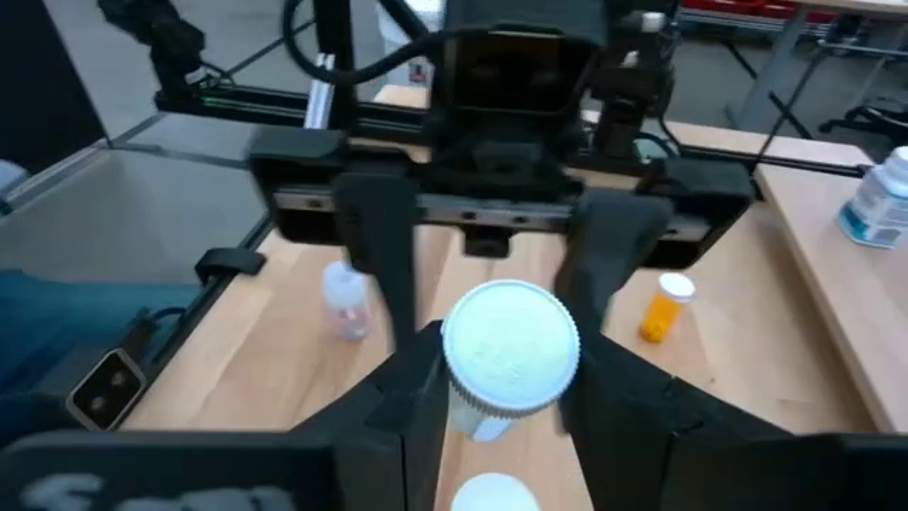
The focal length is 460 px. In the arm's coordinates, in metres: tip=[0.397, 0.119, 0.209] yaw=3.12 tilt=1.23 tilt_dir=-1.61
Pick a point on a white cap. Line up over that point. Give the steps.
White cap: pixel (512, 348)
Going straight down, the gripper lands at: (500, 335)
Error right in the image ~ 0.000 m
Error up in the image ~ -0.013 m
Image right, in the arm's axes = (cos(yaw), sin(yaw)) = (cos(3.12), sin(3.12)) = (-1.000, 0.022)
Image up, in the arm's axes = (-sin(yaw), cos(yaw)) = (-0.022, -1.000)
Move = error right * image right + error up * image up = 0.000 * (-1.000, 0.022) + (-0.013) * (-0.022, -1.000) = (0.000, 0.013) m
New position = tip + move = (0.397, 0.119) + (0.000, 0.013) = (0.397, 0.132) m
Length of the move = sqrt(0.000**2 + 0.013**2) = 0.013 m
Lined up before the move (within 0.02 m)? 0.013 < 0.02, so yes
